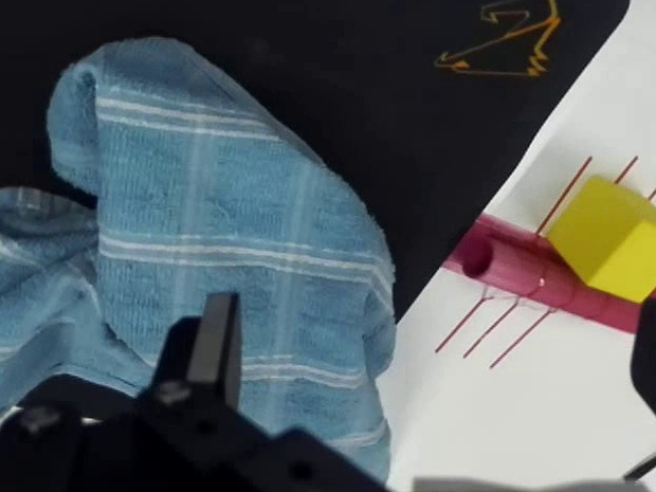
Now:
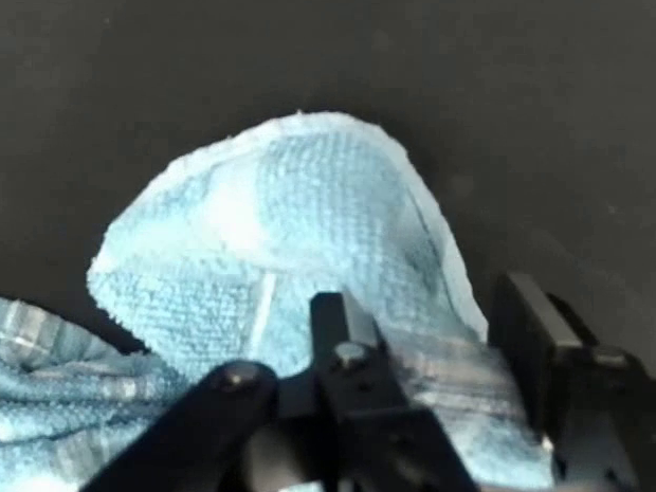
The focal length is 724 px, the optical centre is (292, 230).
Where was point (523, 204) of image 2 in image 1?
[293, 52]
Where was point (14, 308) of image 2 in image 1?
[20, 190]
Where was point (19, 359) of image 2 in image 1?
[33, 215]
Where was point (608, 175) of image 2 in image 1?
[330, 26]
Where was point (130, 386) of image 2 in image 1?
[103, 219]
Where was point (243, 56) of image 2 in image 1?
out of view
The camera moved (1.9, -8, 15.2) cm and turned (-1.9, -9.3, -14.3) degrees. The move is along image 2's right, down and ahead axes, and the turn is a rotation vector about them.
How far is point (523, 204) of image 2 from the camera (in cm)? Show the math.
Same point in image 1: (293, 52)
Lens distortion: small
Without the rotation = (293, 52) rotated by (1.9, 9.3, 14.3) degrees = (459, 44)
Parallax in y = 44 - 204 = -160 px
Pixels from centre = 44 - 230 = -186 px
Depth = (focal length * move down - pixels from centre * move ahead) / parallax = (724 * (-8) - (-186) * 15.2) / (-160) = (-5792 - (-2827.2)) / (-160) = -2964.8 / (-160) = 18.5 cm
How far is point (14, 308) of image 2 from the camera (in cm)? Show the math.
Same point in image 1: (20, 190)
Lens distortion: small
Without the rotation = (20, 190) rotated by (1.9, 9.3, 14.3) degrees = (166, 119)
Parallax in y = 119 - 308 = -189 px
Pixels from centre = 119 - 230 = -111 px
Depth = (focal length * move down - pixels from centre * move ahead) / parallax = (724 * (-8) - (-111) * 15.2) / (-189) = (-5792 - (-1687.2)) / (-189) = -4104.8 / (-189) = 21.7 cm
